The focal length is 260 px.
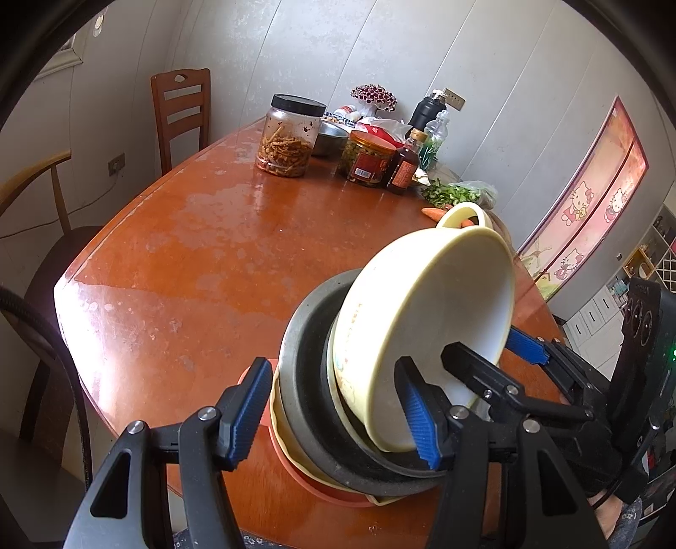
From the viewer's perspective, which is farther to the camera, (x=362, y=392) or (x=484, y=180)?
(x=484, y=180)

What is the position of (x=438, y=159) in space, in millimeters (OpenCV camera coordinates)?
(546, -715, 1164)

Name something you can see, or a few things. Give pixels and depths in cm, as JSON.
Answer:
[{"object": "counter", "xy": [190, 262], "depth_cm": 23.6}, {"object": "metal basin", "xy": [312, 380], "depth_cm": 11.8}]

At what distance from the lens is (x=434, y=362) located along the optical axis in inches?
5.88

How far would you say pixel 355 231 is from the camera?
37.1 centimetres

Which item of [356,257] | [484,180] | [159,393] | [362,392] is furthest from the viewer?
[484,180]

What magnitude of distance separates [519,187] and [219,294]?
1716 mm

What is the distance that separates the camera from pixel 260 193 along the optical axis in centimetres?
36.1

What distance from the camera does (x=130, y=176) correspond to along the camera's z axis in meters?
0.874

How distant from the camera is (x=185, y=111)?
2.633 ft

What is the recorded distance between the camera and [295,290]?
25.9 centimetres

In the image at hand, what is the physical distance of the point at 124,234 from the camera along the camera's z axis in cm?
22.5

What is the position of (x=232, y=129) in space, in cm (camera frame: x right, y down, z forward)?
(-52.4, -84.4, 105.7)

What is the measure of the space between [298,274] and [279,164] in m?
0.248

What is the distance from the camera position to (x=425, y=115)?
65.8cm

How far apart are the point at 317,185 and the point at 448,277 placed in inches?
14.26

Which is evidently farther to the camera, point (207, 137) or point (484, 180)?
point (484, 180)

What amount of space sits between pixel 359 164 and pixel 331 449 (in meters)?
0.498
